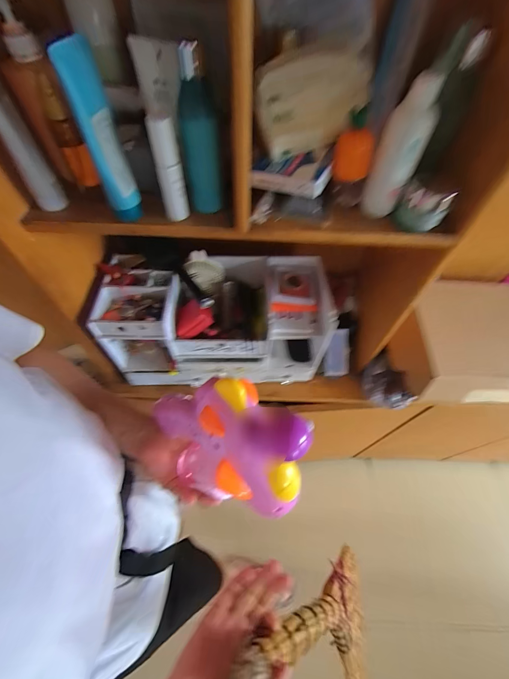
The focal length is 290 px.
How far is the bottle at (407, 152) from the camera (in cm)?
36.3
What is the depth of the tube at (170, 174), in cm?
35.8
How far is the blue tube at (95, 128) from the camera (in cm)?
33.0
